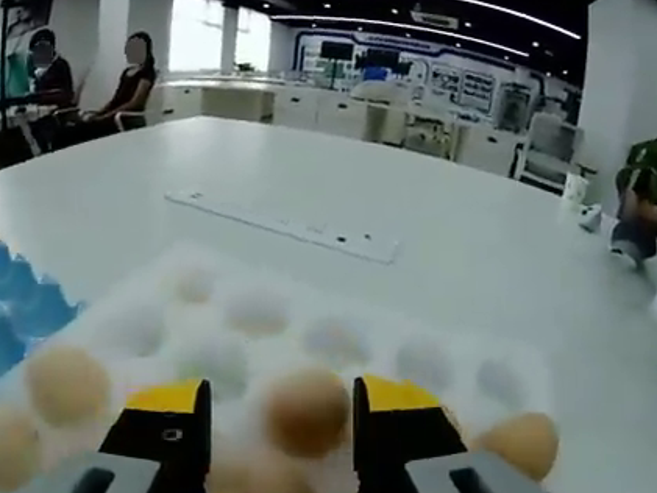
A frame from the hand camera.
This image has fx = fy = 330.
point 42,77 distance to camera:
1499 millimeters
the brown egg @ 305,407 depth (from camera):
135 millimeters
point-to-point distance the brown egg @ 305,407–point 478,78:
7364 millimeters
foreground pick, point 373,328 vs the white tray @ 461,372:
the white tray @ 461,372
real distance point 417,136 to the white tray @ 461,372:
6142 millimeters
